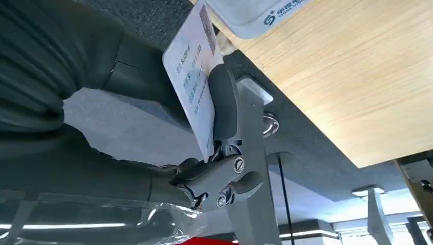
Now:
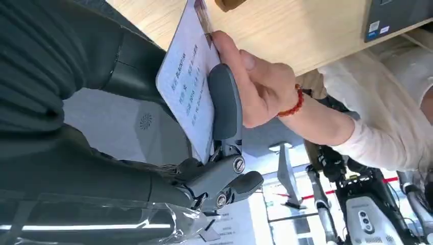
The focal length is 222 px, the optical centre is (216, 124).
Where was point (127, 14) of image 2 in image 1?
[267, 74]
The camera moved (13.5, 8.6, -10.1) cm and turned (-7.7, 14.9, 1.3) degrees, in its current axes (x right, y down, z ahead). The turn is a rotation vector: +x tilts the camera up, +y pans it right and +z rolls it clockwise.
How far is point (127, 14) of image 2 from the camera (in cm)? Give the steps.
Match in image 1: (267, 74)
Lens distortion: small
Corrected for the turn = (267, 74) rotated by (7.7, -14.9, -1.3) degrees = (208, 42)
Parallax in x = 208 - 127 = 81 px
Pixels from centre = 208 - 216 = -8 px
Depth = (focal length · move right - pixels from centre · move ahead) / parallax = (222 · 13.5 - (-8) · (-10.1)) / 81 = (2997 - 80.8) / 81 = 2916.2 / 81 = 36.0 cm
